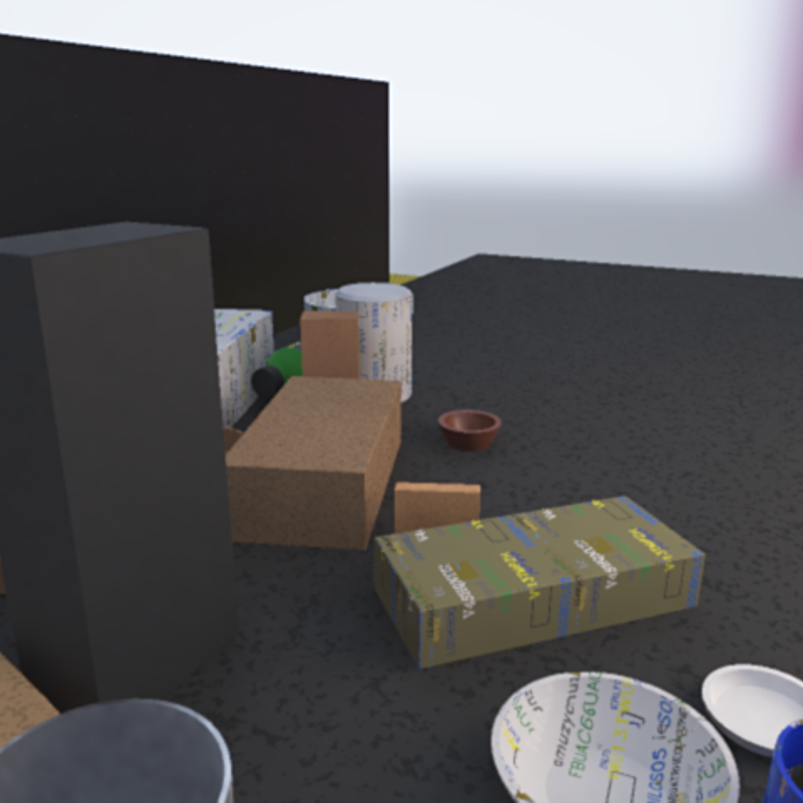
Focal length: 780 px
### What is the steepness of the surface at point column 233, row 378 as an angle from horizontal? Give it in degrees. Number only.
90

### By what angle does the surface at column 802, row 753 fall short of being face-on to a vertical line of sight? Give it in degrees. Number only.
90

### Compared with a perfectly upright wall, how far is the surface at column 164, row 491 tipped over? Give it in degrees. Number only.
0

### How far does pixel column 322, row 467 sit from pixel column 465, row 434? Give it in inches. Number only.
7

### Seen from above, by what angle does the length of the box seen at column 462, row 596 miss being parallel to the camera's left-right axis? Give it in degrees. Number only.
19

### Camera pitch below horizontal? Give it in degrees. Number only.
19

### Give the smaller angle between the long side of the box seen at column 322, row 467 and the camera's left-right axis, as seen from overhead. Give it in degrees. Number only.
83

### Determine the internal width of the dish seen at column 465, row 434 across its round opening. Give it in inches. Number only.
2

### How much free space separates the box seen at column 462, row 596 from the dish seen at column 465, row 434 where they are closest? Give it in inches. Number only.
6

